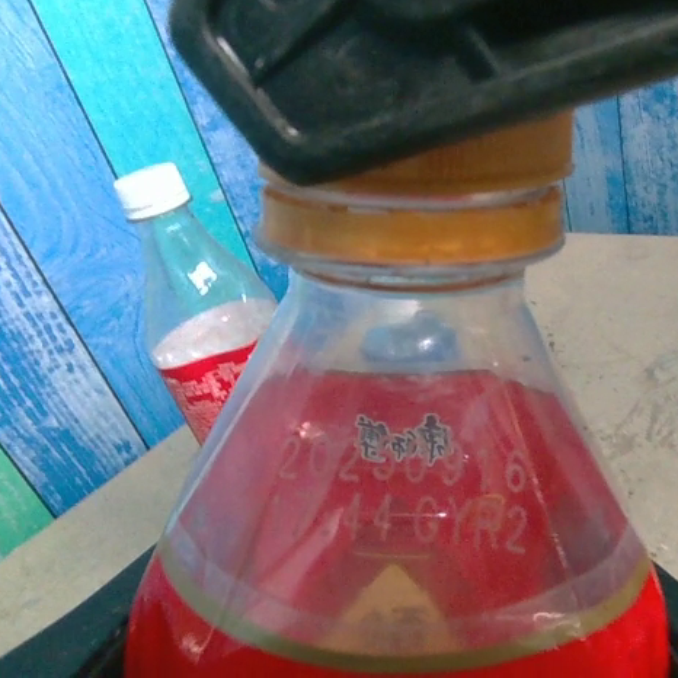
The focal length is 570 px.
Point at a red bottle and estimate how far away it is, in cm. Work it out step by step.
Position in the image: (208, 307)
Endpoints: (145, 318), (245, 265)
Span in pixels = sqrt((245 - 145)^2 + (318 - 265)^2) = 113 px
Actual span ≈ 5.6 cm
Distance from the camera = focal length * actual span / span in pixels = 570 * 5.6 / 113 = 28.2 cm
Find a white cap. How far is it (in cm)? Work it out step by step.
Position in the image: (150, 191)
Endpoints: (120, 204), (182, 179)
Span in pixels = sqrt((182 - 120)^2 + (204 - 179)^2) = 67 px
Actual span ≈ 3.0 cm
Distance from the camera = focal length * actual span / span in pixels = 570 * 3.0 / 67 = 25.5 cm
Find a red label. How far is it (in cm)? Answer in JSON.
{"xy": [200, 386], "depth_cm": 28.4}
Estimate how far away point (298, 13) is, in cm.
4.1
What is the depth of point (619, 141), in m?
0.681
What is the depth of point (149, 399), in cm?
54.8
